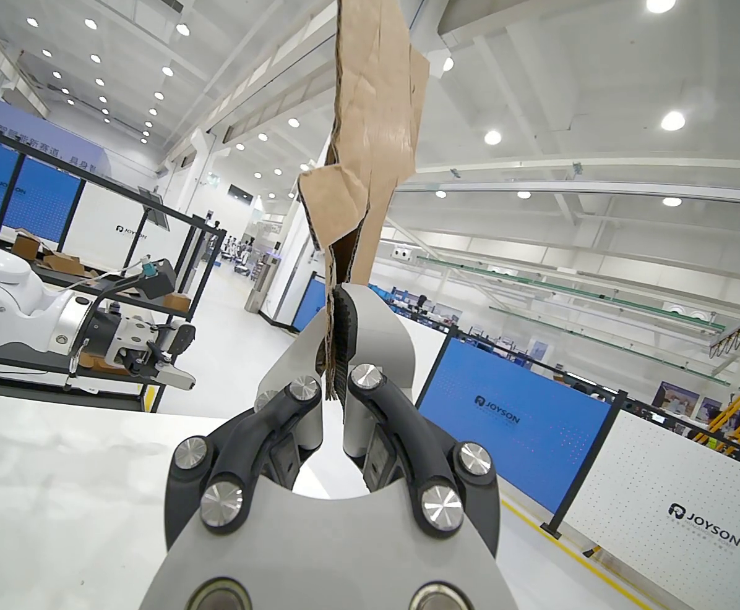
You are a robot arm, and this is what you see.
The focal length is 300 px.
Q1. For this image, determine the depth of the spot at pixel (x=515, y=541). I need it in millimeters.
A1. 1849

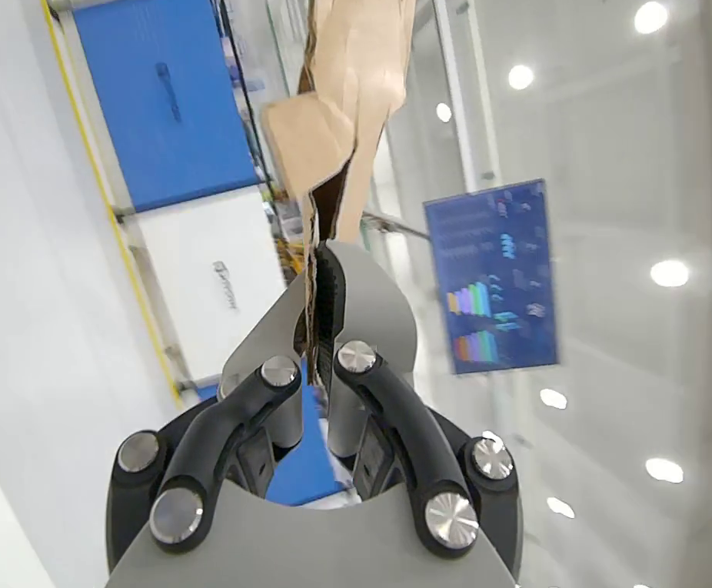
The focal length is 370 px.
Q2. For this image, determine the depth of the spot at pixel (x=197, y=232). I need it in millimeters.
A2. 2644

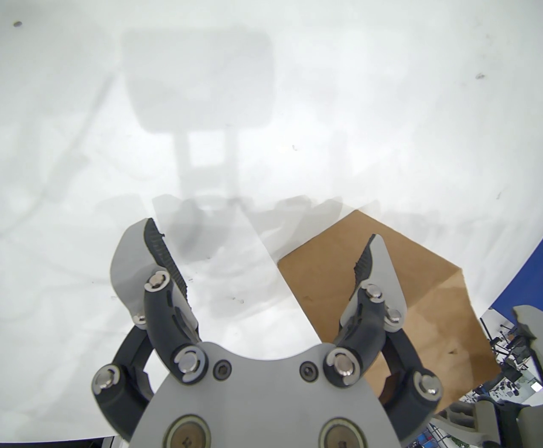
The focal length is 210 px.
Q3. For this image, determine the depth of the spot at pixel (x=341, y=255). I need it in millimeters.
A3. 145

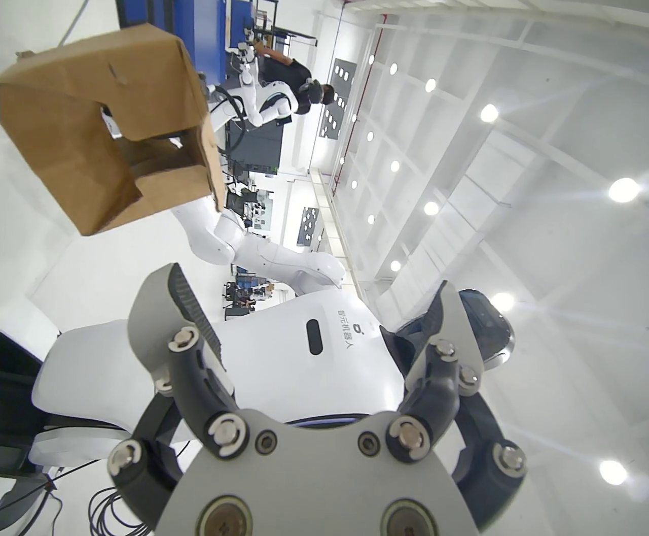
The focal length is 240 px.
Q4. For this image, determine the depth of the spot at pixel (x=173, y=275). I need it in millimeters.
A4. 97

